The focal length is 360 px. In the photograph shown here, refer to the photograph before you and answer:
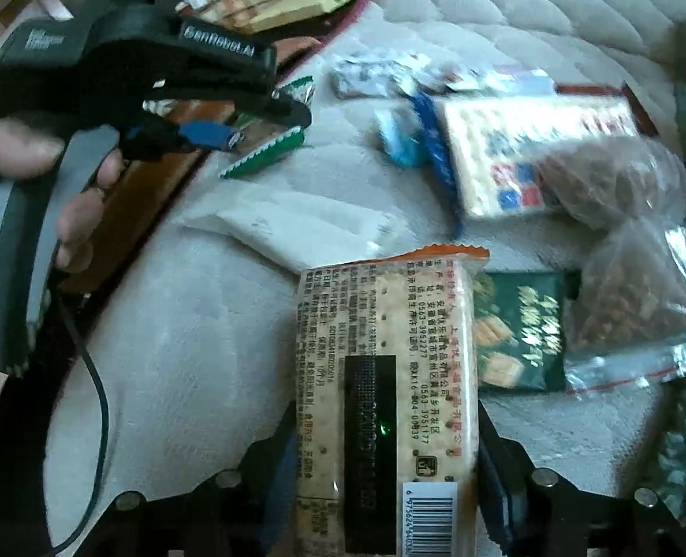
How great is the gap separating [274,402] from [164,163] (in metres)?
0.23

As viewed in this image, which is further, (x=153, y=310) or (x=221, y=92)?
(x=153, y=310)

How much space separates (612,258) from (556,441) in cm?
7.2

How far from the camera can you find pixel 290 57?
0.32m

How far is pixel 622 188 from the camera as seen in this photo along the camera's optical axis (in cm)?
10.2

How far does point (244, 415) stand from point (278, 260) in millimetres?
75

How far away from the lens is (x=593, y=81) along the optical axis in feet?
0.66

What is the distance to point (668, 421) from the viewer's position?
0.293 ft

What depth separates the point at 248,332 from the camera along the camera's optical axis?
6.61 inches

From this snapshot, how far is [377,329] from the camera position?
10.6 centimetres

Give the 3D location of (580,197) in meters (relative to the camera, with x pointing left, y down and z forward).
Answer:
(-0.091, -0.034, 0.114)

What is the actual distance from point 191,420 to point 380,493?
0.368 ft

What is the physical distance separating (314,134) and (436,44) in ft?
0.52

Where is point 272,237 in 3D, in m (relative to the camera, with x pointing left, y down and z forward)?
(0.035, -0.020, 0.172)

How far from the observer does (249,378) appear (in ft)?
0.51

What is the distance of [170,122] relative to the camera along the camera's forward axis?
18.9 cm

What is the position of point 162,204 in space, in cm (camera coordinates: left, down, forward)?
(15.3, -6.6, 27.1)

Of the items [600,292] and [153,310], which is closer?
[600,292]

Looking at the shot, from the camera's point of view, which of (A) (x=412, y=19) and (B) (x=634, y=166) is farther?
(A) (x=412, y=19)

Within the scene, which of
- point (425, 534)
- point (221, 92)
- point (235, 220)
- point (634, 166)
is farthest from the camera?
point (235, 220)

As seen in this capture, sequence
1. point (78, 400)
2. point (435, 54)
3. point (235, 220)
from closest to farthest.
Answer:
point (235, 220) → point (78, 400) → point (435, 54)

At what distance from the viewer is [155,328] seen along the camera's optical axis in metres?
0.20

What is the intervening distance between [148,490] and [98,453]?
66 millimetres
